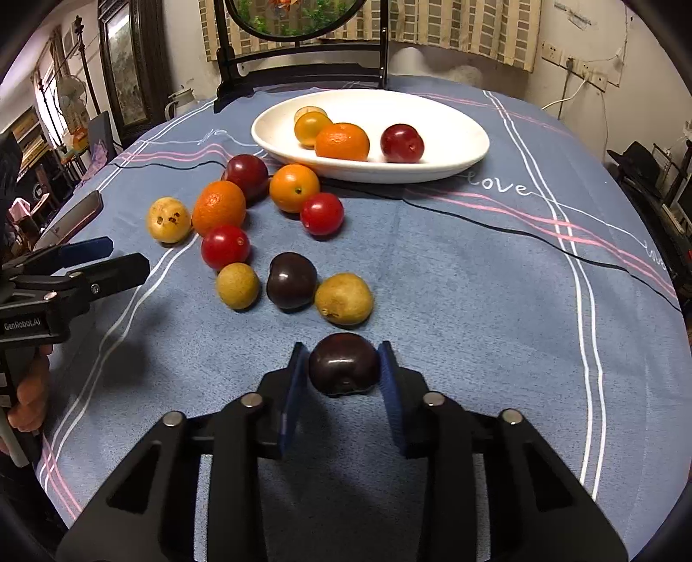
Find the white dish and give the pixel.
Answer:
(454, 160)

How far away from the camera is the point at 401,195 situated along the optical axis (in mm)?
202

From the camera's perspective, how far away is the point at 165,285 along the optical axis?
159mm

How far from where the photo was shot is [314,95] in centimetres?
30.7

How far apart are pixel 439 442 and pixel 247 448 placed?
51mm

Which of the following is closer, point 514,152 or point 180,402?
point 180,402

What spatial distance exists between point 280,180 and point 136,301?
13.9 centimetres

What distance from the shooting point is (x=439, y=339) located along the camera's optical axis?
0.130m

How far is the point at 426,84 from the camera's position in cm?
43.4

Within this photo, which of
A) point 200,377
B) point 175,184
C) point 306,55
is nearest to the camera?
point 200,377

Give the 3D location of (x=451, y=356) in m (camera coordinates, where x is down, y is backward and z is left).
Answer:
(0.038, -0.124, -0.055)

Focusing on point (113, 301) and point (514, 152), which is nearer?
point (113, 301)

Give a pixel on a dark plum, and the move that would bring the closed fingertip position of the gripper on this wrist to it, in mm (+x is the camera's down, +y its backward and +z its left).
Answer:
[344,363], offset (-3, 23, 0)

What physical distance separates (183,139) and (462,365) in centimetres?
47.5

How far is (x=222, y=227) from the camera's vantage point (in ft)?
0.503

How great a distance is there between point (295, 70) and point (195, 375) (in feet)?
1.848

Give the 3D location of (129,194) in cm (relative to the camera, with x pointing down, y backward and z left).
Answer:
(-11.6, -25.2, 28.1)

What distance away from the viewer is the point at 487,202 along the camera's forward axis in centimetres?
19.3

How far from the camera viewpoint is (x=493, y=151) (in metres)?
0.249
